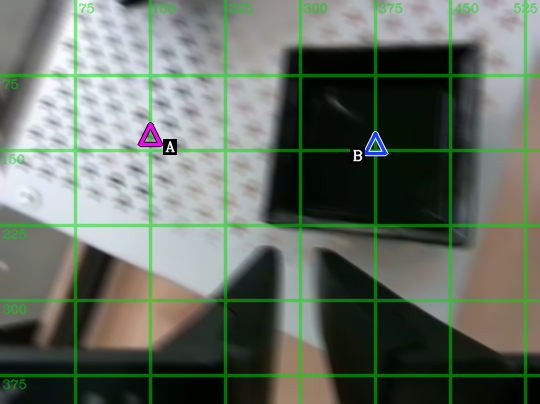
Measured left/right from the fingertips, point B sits 28 mm to the right.
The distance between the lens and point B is 143 mm.
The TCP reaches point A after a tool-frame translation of 62 mm to the left, 20 mm up and 86 mm forward.
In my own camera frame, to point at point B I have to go up.
